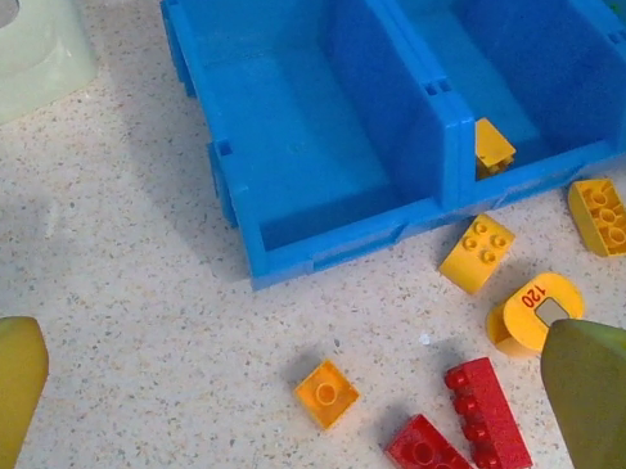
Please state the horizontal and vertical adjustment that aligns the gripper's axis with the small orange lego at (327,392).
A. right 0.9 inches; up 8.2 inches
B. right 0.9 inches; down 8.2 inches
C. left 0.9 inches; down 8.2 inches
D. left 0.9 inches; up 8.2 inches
B
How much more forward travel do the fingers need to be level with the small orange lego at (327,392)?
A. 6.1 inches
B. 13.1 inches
A
